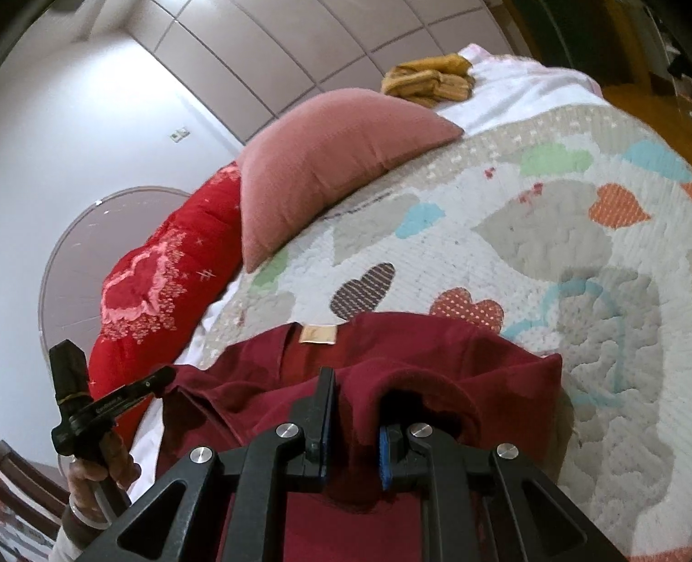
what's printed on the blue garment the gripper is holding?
It's dark red, not blue, and no print shows on it.

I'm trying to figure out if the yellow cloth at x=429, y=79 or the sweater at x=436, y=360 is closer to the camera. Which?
The sweater.

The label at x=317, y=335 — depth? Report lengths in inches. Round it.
Roughly 10 inches.

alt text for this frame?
Black grippers handling a dark red garment on a bed, with cushions behind it.

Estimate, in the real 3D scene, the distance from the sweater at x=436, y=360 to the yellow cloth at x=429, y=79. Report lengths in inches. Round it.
Roughly 25 inches.

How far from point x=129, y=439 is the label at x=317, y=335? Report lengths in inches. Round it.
Roughly 21 inches.

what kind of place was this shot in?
It looks like a bedroom, with a bed against a paneled wall.

